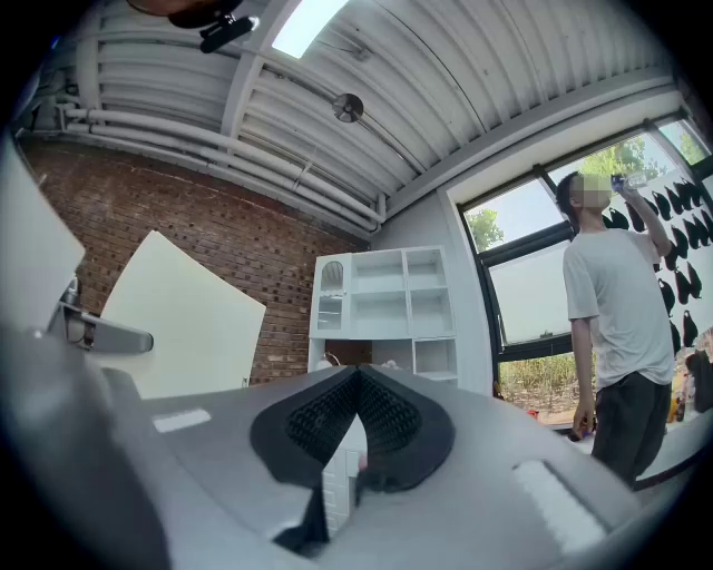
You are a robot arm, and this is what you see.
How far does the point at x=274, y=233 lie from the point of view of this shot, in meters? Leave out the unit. 1.364
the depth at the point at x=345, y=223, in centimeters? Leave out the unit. 180.7
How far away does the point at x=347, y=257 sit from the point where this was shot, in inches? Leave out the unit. 49.2
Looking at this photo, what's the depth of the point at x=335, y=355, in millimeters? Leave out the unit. 1434
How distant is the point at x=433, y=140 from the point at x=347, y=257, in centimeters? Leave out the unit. 136.0
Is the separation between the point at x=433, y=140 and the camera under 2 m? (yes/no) Yes.
